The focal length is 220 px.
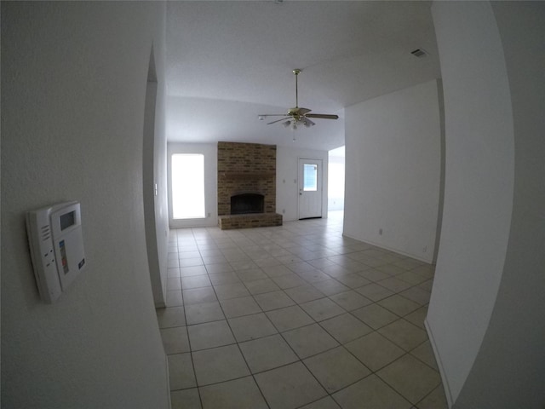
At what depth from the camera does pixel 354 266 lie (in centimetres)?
343

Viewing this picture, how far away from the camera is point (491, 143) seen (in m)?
1.17

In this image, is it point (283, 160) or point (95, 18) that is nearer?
point (95, 18)

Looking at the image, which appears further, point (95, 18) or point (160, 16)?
point (160, 16)

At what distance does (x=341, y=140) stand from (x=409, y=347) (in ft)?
20.7

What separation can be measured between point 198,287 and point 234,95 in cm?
332

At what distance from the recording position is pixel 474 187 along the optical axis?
4.31 ft

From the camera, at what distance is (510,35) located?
1.07 meters

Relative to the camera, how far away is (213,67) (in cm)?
307

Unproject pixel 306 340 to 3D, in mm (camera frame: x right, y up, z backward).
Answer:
(283, -1114, -1832)

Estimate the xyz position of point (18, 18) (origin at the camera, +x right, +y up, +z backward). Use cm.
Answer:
(-35, 25, -31)

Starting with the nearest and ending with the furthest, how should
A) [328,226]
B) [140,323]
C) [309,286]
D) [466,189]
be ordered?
[140,323]
[466,189]
[309,286]
[328,226]

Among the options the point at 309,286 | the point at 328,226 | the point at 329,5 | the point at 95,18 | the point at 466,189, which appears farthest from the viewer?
the point at 328,226

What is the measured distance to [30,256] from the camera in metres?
0.32

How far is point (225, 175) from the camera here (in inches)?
252

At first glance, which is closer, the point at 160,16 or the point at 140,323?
the point at 140,323

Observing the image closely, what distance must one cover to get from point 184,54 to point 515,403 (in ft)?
13.1

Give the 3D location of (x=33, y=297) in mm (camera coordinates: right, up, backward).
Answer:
(-342, -133, -320)

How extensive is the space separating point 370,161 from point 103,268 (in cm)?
462

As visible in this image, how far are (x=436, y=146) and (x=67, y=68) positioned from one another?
4.14 meters

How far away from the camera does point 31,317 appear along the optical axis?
1.04 ft

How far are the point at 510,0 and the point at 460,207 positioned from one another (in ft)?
3.55

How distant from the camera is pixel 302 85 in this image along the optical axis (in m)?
3.65
